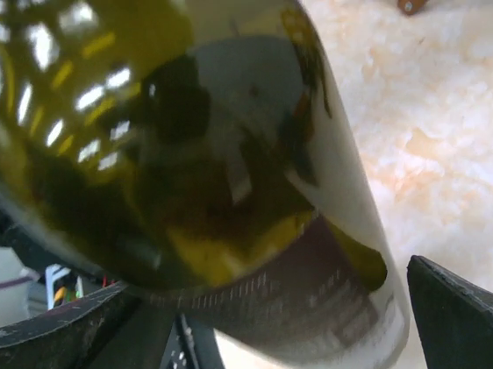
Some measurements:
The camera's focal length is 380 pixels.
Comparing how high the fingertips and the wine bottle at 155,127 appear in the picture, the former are lower.
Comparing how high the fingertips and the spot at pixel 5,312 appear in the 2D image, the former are higher.
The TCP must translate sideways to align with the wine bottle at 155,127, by 2.1 centimetres left.
